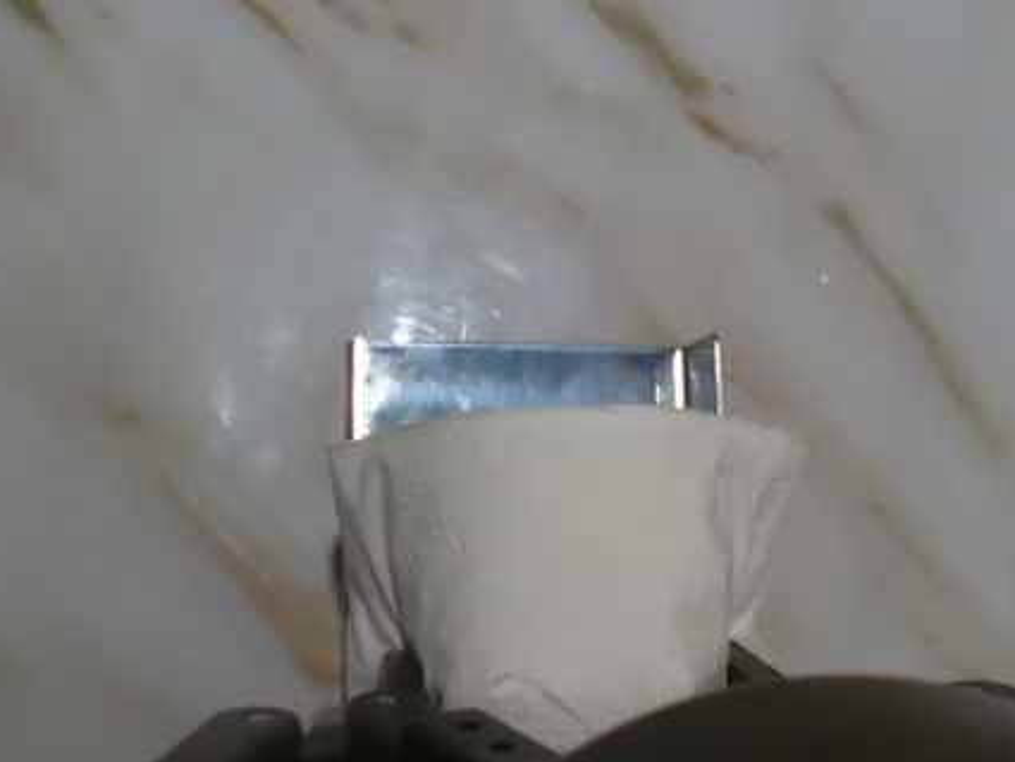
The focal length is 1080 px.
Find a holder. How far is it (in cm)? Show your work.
Position in the image: (533, 381)
Opposite edges: (347, 388), (722, 385)
Size in the image = √((722 - 347)² + (388 - 385)²) = 375 px
Real size ≈ 10.6 cm
Depth = focal length × real size / size in the image = 1080 × 10.6 / 375 = 30.5 cm
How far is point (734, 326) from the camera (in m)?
0.31
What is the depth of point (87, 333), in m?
0.31
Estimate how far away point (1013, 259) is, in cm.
31.2
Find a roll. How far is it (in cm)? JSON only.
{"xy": [548, 569], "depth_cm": 17.1}
